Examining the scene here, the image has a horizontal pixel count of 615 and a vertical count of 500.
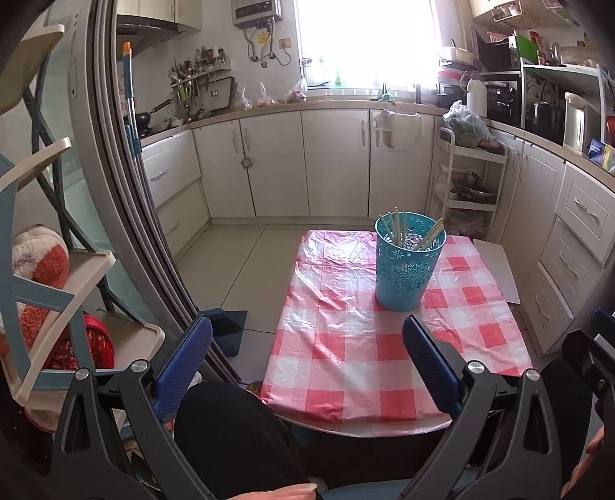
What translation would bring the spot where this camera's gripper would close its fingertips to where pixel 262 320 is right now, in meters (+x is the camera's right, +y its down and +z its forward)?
(-0.184, 0.266, 0.841)

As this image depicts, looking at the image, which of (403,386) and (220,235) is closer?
(403,386)

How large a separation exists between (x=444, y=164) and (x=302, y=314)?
1.08m

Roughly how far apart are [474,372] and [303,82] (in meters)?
1.69

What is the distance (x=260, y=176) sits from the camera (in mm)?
1387

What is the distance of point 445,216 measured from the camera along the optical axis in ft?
3.57

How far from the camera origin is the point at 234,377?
70.1cm

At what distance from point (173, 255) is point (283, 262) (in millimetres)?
675

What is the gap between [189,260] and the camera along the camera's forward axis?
1.35m

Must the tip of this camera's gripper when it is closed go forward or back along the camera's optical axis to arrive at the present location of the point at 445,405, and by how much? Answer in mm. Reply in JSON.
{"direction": "back", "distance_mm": 70}

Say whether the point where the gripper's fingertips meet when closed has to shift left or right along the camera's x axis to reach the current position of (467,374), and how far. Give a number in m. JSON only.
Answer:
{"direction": "right", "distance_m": 0.058}

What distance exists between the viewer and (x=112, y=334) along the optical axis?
316mm

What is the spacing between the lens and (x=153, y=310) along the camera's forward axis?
43.4 centimetres

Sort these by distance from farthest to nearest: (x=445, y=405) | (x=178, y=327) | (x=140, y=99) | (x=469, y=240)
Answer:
(x=140, y=99)
(x=469, y=240)
(x=178, y=327)
(x=445, y=405)

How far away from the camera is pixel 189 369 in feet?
0.27

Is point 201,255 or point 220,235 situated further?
point 220,235

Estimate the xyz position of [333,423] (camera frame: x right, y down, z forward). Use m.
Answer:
(0.040, 0.248, 0.271)

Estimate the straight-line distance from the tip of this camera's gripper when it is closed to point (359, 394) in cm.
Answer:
26.1

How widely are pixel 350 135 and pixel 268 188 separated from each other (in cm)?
59.2

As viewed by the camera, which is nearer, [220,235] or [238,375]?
[238,375]

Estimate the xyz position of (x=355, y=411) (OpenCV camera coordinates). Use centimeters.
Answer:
(7.1, 23.2, 27.8)

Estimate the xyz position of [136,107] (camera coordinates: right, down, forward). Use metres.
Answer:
(-1.301, -1.099, 1.219)

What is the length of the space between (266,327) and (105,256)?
781mm

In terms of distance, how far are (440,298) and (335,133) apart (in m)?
1.04

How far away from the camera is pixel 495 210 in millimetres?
969

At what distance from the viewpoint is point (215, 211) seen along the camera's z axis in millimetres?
1600

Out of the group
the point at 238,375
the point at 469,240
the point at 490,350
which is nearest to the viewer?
the point at 490,350
